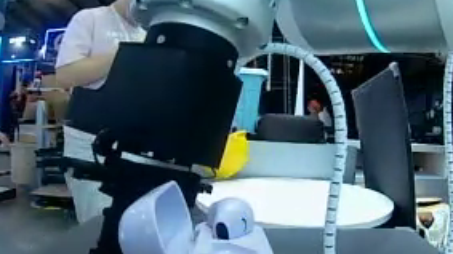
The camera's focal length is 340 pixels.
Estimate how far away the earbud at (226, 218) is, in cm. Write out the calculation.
Actual span ≈ 1.4 cm
Endpoints: (207, 218), (253, 218)
Span in the image = 253 − 207 = 46 px
Distance = focal length × actual span / span in the image = 340 × 1.4 / 46 = 10.3 cm
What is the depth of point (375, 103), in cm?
117.7
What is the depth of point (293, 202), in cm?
95.6
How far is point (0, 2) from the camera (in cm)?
267.0
